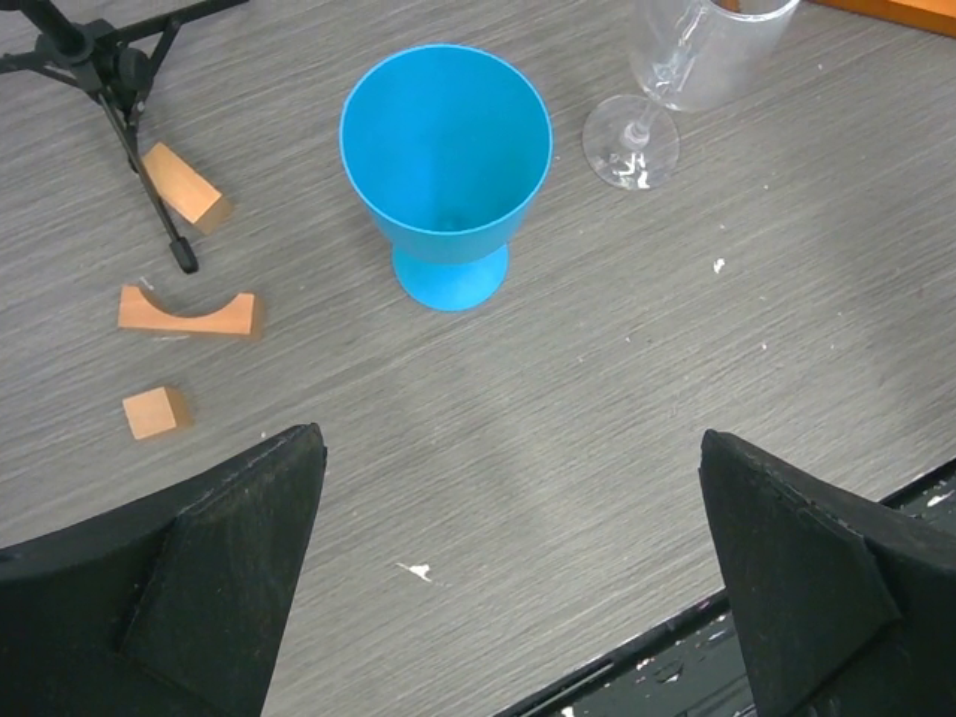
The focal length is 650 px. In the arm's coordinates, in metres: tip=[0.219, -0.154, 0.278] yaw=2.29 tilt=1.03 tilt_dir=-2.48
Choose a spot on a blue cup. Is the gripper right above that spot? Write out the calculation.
Blue cup: pixel (444, 115)
Going straight down, the gripper lands at: (470, 452)
Error right in the image ≈ -0.019 m
Error up in the image ≈ 0.157 m
Image right, in the arm's axes = (cos(yaw), sin(yaw)) = (cos(2.29), sin(2.29)) = (-0.659, 0.752)
Image up, in the arm's axes = (-sin(yaw), cos(yaw)) = (-0.752, -0.659)
Move = error right × image right + error up × image up = -0.019 × (-0.659, 0.752) + 0.157 × (-0.752, -0.659) = (-0.106, -0.118) m
Goal = tip + move = (0.219, -0.154) + (-0.106, -0.118) = (0.113, -0.272) m
Length of the move = √((-0.106)² + (-0.118)²) = 0.159 m
Lined up (within 0.02 m)? 0.159 ≥ 0.02, so no
